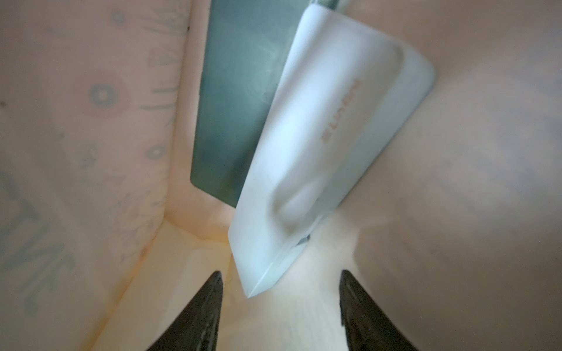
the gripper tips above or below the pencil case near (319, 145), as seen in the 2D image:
below
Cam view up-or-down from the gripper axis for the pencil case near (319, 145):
up
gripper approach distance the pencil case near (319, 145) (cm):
3.4
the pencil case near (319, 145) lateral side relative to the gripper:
right
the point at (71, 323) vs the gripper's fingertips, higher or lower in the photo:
lower
